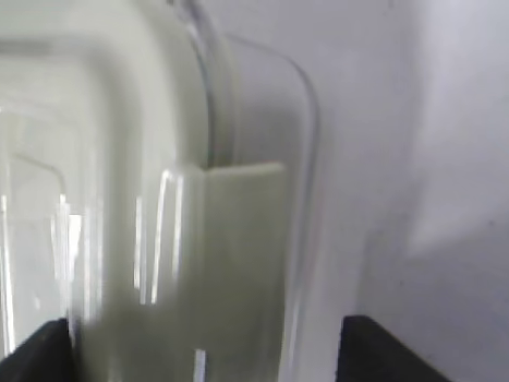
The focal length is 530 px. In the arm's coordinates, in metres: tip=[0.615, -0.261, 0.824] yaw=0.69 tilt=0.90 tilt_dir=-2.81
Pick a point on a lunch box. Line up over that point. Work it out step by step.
Lunch box: at (132, 273)
Going straight down, the gripper lands at: (205, 354)
Error right in the picture ~ 0.013 m, ignoring height (the point only appears left of the landing spot because of the viewpoint)
Error up in the picture ~ 0.025 m
Picture right, in the arm's axes = (cos(yaw), sin(yaw)) = (cos(0.69), sin(0.69)) = (0.771, 0.637)
Picture up, in the arm's axes = (-sin(yaw), cos(yaw)) = (-0.637, 0.771)
Move = error right * picture right + error up * picture up = 0.013 * (0.771, 0.637) + 0.025 * (-0.637, 0.771) = (-0.006, 0.028) m
Goal = tip + move = (0.615, -0.261) + (-0.006, 0.028) = (0.609, -0.233) m
Length of the move = sqrt((-0.006)**2 + 0.028**2) = 0.029 m
Lined up to begin with (within 0.02 m)? 0.029 >= 0.02, so no
